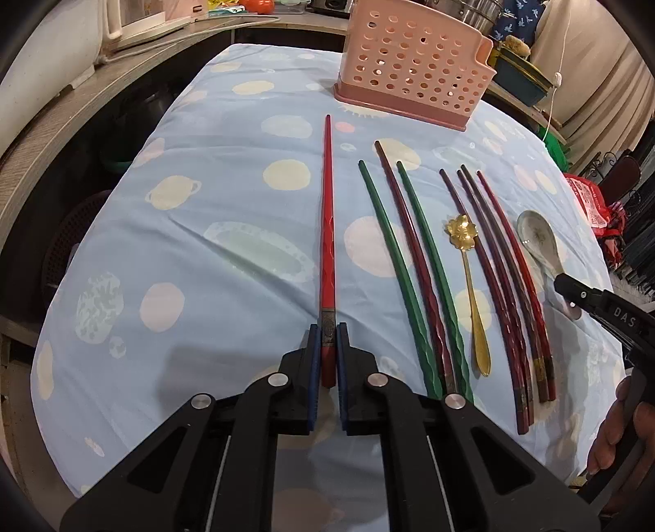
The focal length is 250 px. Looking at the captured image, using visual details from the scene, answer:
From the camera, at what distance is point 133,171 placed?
0.16m

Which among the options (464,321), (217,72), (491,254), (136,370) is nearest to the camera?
(136,370)

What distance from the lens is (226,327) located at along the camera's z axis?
4.81 inches

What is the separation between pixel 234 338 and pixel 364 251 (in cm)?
9.2

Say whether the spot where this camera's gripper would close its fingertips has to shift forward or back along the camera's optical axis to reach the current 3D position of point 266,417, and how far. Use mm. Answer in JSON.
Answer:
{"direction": "back", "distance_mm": 74}

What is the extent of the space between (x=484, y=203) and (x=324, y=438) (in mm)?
230

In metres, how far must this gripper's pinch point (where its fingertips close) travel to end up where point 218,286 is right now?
0.07

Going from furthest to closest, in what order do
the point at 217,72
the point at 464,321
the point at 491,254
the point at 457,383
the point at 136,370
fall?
the point at 217,72 → the point at 491,254 → the point at 464,321 → the point at 457,383 → the point at 136,370

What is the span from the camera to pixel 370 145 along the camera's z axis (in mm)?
212

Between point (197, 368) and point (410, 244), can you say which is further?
point (410, 244)

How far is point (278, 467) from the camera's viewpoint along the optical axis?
0.09 metres

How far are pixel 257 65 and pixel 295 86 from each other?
10.8 centimetres

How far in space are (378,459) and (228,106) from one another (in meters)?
0.33

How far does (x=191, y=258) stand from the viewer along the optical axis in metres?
0.14

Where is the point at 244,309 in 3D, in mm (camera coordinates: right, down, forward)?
(-44, 23, 128)

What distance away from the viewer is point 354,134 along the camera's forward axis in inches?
8.50

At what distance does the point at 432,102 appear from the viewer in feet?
0.79

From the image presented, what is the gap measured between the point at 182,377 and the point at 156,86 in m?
0.56

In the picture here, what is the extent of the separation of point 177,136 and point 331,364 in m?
0.24

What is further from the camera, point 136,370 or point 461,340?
point 461,340

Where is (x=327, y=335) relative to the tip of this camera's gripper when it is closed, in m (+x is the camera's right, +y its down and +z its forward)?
(0.000, 0.001, -0.006)

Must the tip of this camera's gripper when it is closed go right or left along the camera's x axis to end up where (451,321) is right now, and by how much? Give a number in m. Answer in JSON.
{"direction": "right", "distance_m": 0.077}

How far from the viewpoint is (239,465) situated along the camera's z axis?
0.04 meters

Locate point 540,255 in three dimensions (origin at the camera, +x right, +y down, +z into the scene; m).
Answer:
(0.215, -0.010, 0.188)

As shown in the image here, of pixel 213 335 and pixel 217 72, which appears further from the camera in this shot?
pixel 217 72

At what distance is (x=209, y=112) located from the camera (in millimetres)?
209

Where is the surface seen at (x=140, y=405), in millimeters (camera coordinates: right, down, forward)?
(-101, 76, 92)
